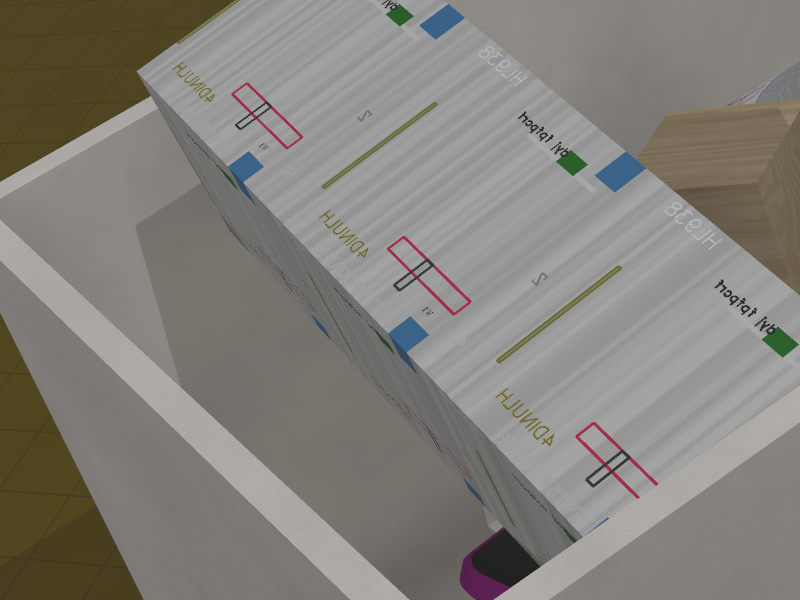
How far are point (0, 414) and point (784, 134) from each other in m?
0.45

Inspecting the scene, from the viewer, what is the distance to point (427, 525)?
0.73 metres

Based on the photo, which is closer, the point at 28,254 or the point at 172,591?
the point at 28,254

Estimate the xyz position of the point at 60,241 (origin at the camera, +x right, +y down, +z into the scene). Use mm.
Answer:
(-100, -17, 608)

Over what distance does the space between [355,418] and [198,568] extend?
145 millimetres

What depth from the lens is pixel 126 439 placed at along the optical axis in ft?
1.79

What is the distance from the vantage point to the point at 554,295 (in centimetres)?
46.9

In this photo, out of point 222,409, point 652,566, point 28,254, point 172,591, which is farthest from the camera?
point 222,409

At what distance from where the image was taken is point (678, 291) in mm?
459

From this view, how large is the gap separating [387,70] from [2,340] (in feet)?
1.50

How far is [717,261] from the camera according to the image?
1.513 feet

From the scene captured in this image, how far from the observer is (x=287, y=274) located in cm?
56.2

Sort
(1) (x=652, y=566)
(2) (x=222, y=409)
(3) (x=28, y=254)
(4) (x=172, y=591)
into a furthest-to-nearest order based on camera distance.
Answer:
(2) (x=222, y=409)
(4) (x=172, y=591)
(3) (x=28, y=254)
(1) (x=652, y=566)

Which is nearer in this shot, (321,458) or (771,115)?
(771,115)

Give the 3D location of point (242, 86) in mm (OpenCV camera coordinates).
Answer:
(-41, -56, 539)

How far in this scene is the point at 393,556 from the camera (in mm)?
730

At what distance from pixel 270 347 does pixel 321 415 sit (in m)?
0.04

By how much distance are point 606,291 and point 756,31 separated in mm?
287

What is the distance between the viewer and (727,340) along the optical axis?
0.45 metres

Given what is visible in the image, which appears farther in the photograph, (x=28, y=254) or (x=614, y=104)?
(x=614, y=104)

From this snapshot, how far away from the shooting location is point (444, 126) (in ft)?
1.67

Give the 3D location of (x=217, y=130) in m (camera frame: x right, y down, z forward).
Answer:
(-0.047, -0.044, 0.532)

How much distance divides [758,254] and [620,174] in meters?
0.08
